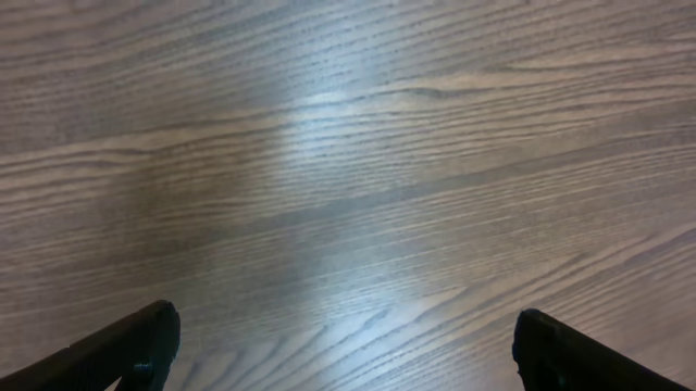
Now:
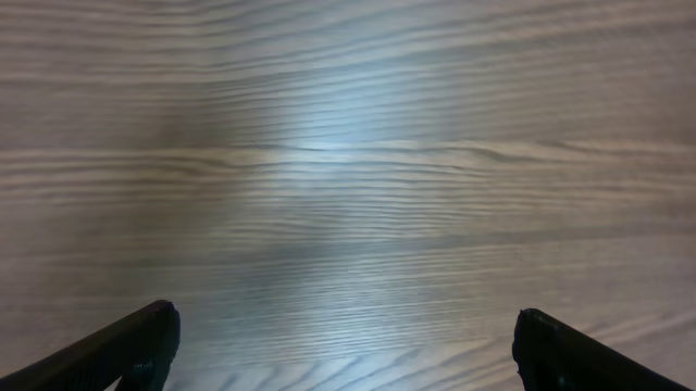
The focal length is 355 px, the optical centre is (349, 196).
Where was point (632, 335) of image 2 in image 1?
[617, 260]
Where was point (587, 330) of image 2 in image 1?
[567, 265]
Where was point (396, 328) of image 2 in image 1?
[359, 292]
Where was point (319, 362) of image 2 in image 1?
[284, 337]
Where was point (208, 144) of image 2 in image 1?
[114, 133]
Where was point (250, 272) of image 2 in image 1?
[191, 258]
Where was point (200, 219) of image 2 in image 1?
[125, 213]
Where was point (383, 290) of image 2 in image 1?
[337, 255]
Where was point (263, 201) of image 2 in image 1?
[188, 183]
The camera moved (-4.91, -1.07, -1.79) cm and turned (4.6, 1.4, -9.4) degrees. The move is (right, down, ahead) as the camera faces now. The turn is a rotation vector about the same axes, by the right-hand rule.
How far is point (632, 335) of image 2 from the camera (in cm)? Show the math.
Same point in image 1: (617, 260)
Lens distortion: small
Without the rotation = (617, 260) rotated by (-4.6, -1.4, 9.4) degrees = (593, 331)
Disparity in x = 593 - 632 = -39 px
Pixels from centre = 593 - 349 = 244 px
Depth = (focal length * move right - pixels from centre * move ahead) / disparity = (355 * (-4.91) - 244 * (-1.79)) / (-39) = (-1743.05 - (-436.76)) / (-39) = -1306.29 / (-39) = 33.5 cm
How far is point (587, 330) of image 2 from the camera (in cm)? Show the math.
Same point in image 1: (567, 265)
Lens distortion: small
Without the rotation = (567, 265) rotated by (-4.6, -1.4, 9.4) degrees = (544, 328)
Disparity in x = 544 - 587 = -43 px
Pixels from centre = 544 - 349 = 195 px
Depth = (focal length * move right - pixels from centre * move ahead) / disparity = (355 * (-4.91) - 195 * (-1.79)) / (-43) = (-1743.05 - (-349.05)) / (-43) = -1394 / (-43) = 32.4 cm
